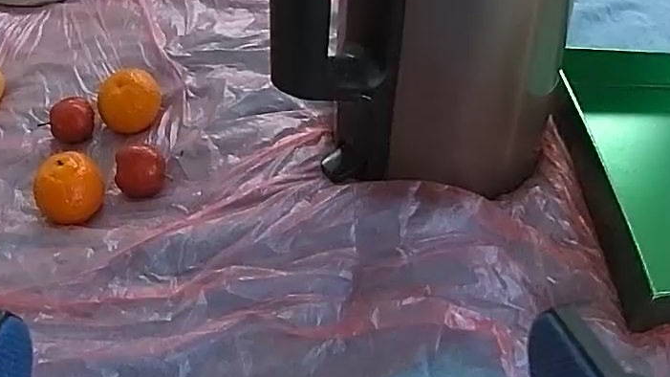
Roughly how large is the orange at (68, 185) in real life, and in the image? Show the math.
Actual span ~ 4.5 cm
Opposite edges: (68, 151), (68, 225)
Span in the image = 225 - 151 = 74 px
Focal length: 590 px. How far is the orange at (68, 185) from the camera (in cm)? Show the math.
Distance from the camera = focal length * actual span / span in the image = 590 * 4.5 / 74 = 35.9 cm
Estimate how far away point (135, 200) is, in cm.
35.3
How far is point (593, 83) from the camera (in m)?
0.413
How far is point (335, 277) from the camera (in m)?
0.296
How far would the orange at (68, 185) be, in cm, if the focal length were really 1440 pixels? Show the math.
Distance from the camera = focal length * actual span / span in the image = 1440 * 4.5 / 74 = 87.6 cm
